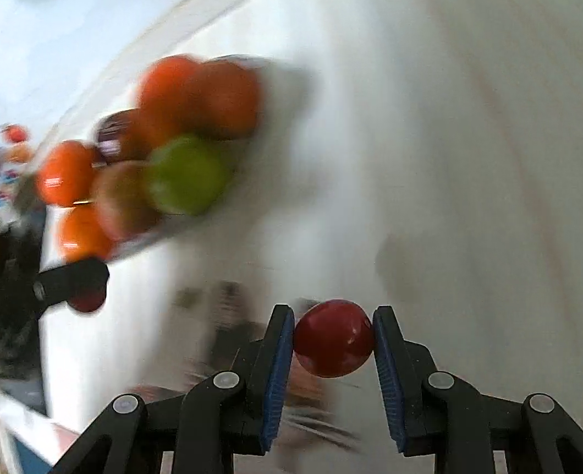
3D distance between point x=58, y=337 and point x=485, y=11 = 60.4 centimeters
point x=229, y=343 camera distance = 22.6 centimeters
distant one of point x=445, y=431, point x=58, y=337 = point x=58, y=337
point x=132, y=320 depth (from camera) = 29.1 centimeters
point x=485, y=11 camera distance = 17.9 centimeters
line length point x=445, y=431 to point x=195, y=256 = 23.0 centimeters
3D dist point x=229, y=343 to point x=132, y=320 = 12.7 centimeters
